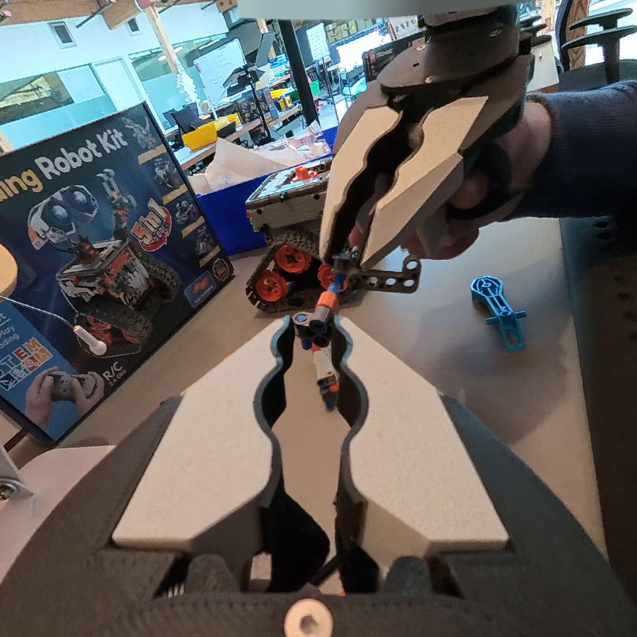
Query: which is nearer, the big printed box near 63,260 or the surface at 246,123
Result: The nearer one is the big printed box near 63,260.
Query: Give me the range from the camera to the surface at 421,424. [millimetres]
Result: 84 millimetres.
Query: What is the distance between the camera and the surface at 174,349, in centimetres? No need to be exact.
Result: Somewhere near 45 centimetres.
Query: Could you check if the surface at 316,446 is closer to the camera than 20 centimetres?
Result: No.
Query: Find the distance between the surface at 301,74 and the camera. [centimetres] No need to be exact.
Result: 150 centimetres from the camera.
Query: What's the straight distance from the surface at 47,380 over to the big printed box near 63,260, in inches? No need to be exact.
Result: About 5 inches, straight-line.
